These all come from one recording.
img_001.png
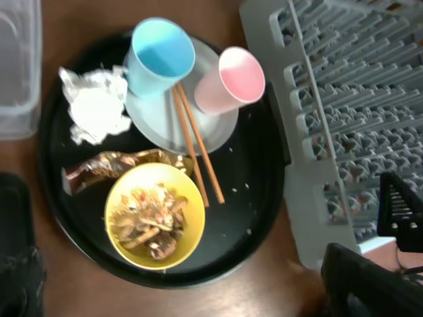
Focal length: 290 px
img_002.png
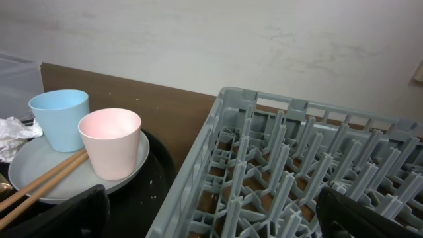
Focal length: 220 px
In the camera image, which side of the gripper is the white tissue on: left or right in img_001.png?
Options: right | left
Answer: left
